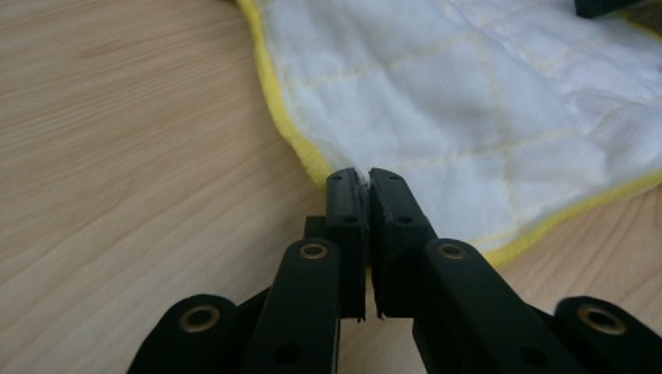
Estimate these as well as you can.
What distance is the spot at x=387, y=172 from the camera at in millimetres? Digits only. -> 105
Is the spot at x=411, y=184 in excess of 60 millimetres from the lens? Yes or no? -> Yes
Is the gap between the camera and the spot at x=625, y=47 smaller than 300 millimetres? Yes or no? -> Yes
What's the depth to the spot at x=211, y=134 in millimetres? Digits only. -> 149
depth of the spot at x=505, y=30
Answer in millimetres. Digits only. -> 195
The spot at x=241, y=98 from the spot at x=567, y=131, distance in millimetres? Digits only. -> 150
